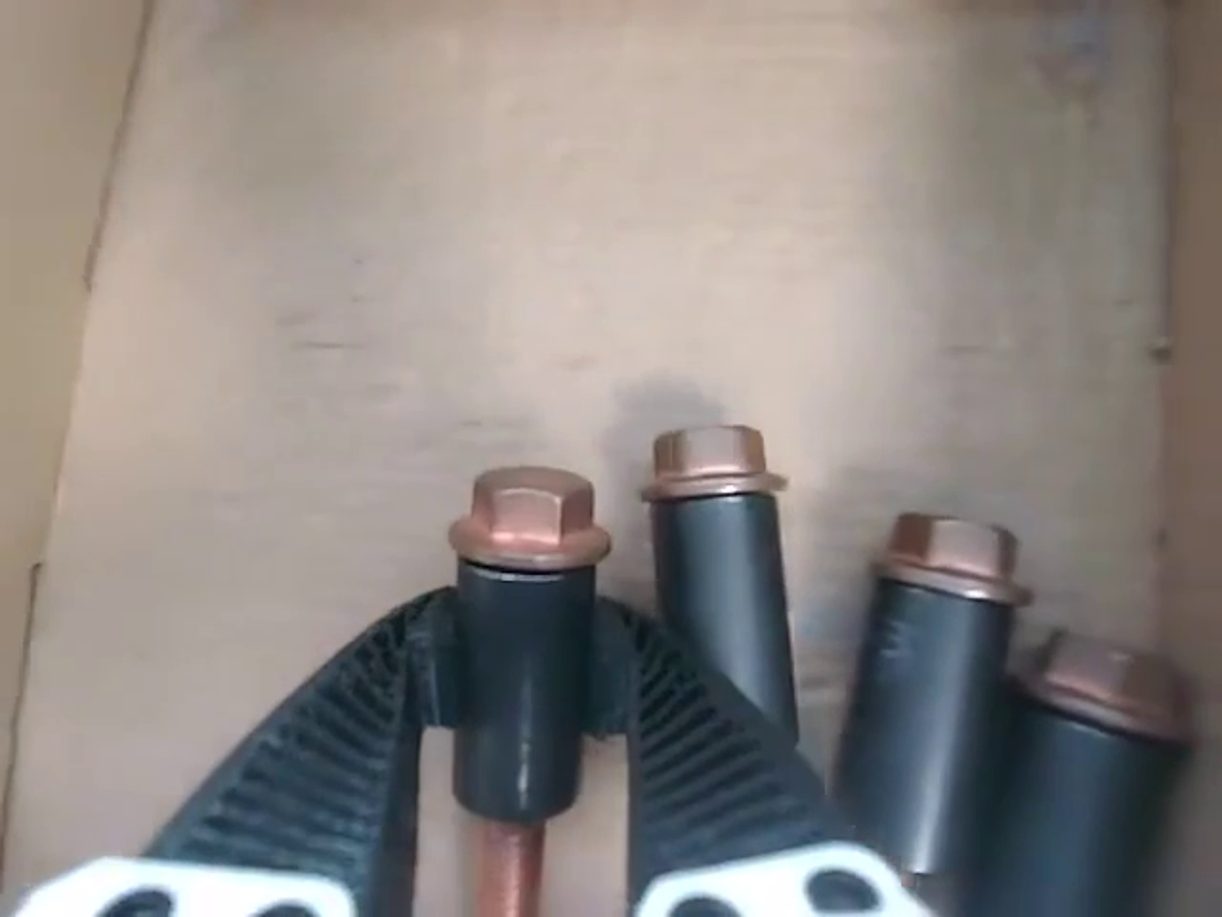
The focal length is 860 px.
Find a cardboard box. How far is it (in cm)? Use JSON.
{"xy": [382, 230], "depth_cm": 16.0}
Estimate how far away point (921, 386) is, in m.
0.142
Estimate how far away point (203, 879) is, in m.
0.074
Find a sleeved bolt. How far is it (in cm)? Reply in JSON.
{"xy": [529, 526], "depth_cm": 11.1}
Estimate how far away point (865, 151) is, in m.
0.148
